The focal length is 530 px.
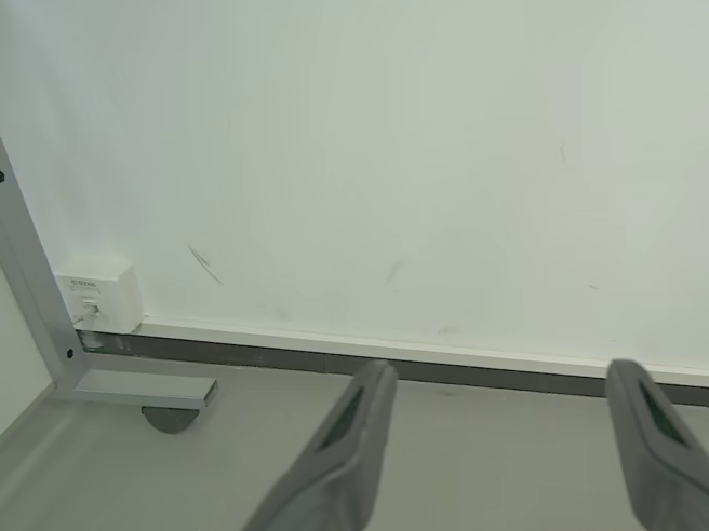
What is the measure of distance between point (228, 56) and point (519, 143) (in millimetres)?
346

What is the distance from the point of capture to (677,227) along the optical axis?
0.625 metres

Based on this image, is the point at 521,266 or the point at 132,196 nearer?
the point at 521,266

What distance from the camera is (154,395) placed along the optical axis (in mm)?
734

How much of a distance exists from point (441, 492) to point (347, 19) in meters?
0.566

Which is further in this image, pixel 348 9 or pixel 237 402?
pixel 237 402

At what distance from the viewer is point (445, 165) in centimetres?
66.9

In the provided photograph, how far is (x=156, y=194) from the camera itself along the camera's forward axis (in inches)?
30.96

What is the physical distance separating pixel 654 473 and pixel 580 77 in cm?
60.8

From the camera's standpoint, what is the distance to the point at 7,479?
0.707 meters

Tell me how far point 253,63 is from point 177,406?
0.432 metres

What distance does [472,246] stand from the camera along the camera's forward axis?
2.330ft

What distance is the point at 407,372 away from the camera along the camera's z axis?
82.4cm

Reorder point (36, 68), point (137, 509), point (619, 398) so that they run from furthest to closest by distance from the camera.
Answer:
point (36, 68) > point (137, 509) > point (619, 398)

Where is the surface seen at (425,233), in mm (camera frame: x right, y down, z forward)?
(96, -43, 718)

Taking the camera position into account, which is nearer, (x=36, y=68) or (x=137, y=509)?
(x=137, y=509)

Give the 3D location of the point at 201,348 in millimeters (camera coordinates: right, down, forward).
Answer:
(-230, 131, 885)

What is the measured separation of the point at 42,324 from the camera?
710 mm

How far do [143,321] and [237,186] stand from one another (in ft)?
0.926

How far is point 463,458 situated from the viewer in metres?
0.686

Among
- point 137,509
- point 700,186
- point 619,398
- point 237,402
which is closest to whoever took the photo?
point 619,398

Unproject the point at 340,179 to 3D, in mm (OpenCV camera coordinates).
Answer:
(-12, -108, 714)

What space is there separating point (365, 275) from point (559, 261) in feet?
0.894
